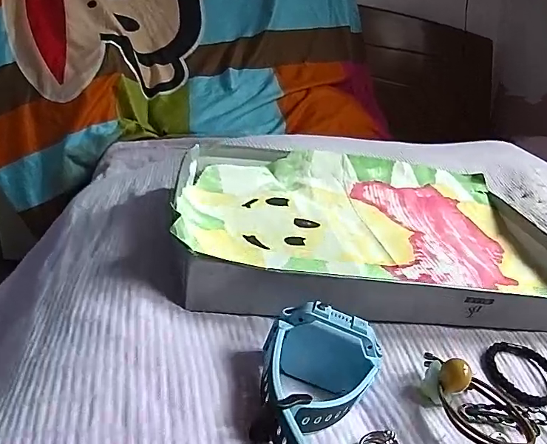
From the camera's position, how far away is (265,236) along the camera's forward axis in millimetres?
348

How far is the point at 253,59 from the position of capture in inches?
55.00

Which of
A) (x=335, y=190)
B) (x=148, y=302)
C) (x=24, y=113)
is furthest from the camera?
(x=24, y=113)

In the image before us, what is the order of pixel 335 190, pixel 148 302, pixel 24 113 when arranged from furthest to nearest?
pixel 24 113 > pixel 335 190 > pixel 148 302

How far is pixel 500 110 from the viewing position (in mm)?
1760

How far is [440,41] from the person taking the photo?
169.2 centimetres

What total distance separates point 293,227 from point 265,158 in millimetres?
123

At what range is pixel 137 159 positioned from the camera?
3.470 feet

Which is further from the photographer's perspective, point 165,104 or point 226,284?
point 165,104

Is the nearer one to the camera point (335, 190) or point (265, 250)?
point (265, 250)

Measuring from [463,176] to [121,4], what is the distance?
1234 millimetres

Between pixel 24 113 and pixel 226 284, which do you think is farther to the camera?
pixel 24 113

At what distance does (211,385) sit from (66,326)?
0.085m

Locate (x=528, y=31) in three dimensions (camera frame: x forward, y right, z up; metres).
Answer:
(1.560, 1.049, 0.854)

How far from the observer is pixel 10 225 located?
126.9 centimetres

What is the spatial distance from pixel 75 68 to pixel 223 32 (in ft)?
1.626

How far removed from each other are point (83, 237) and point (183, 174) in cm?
10.4

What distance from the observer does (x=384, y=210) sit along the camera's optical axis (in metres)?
0.442

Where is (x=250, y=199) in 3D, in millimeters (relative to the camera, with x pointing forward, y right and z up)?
(412, -20, 20)

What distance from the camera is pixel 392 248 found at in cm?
36.7

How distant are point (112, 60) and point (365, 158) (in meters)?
0.995

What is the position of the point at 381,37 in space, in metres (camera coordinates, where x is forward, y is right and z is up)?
(1.655, 0.426, 0.743)

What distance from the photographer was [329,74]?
146.7 cm
